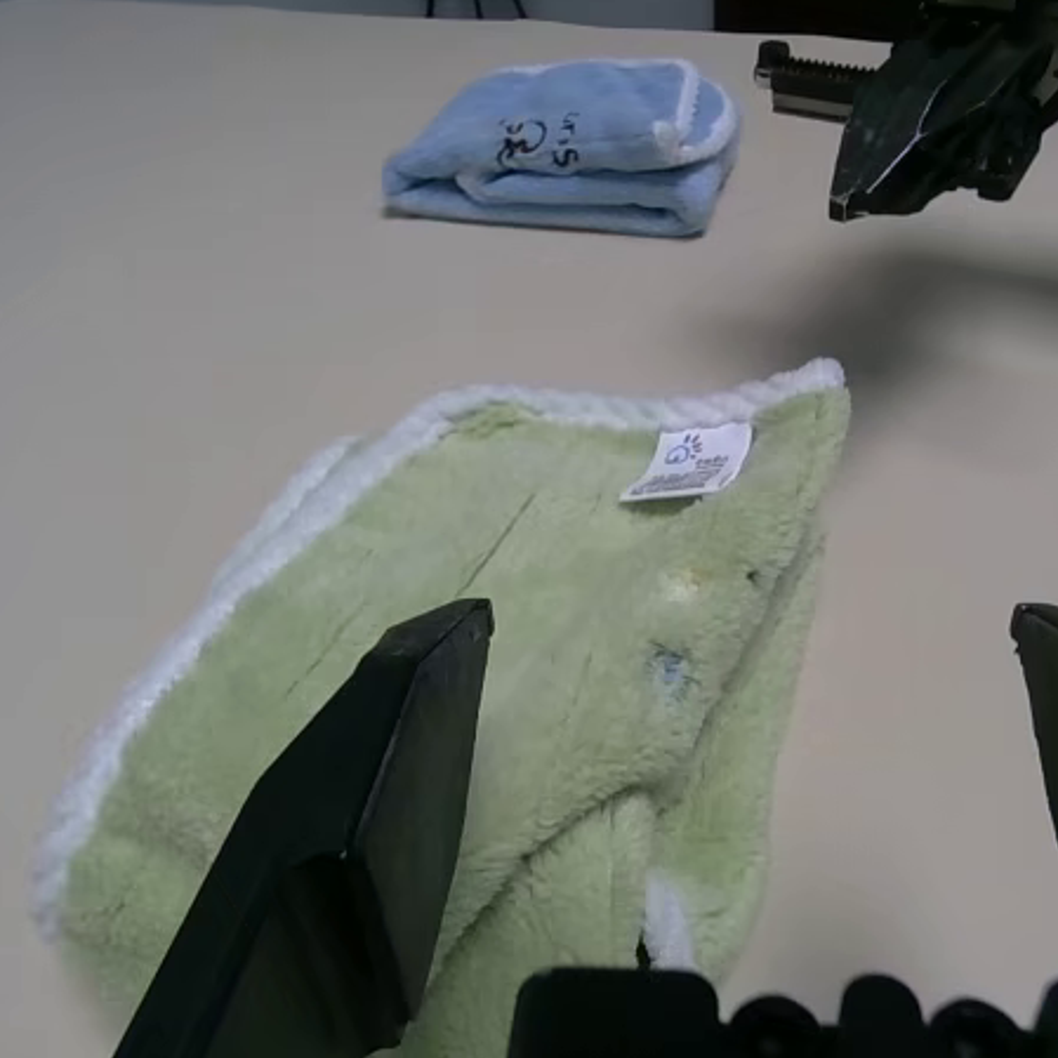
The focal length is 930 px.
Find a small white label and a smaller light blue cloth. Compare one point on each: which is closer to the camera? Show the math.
Small white label: pixel (698, 460), depth ≈ 22.1 cm
Smaller light blue cloth: pixel (594, 142), depth ≈ 42.4 cm
Comparison: 22.1 < 42.4
Closer to the camera: small white label
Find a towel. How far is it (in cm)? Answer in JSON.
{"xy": [651, 618], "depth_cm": 18.9}
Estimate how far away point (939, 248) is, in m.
0.42
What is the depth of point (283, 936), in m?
0.07
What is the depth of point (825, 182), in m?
0.48
